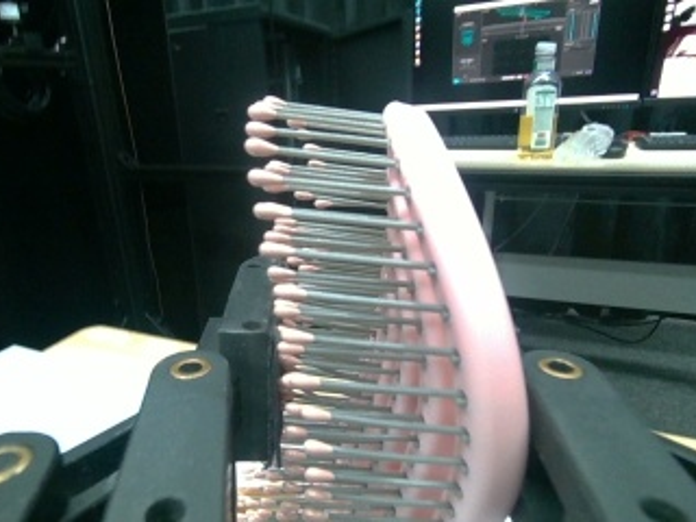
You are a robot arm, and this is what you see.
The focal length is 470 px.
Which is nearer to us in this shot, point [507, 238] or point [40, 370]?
point [40, 370]
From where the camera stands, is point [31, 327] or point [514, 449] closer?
point [514, 449]
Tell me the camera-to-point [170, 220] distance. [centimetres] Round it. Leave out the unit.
136
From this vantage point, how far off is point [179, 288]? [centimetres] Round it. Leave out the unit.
143
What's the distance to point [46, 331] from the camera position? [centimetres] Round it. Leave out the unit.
120
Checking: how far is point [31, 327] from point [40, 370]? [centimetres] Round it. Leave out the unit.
91
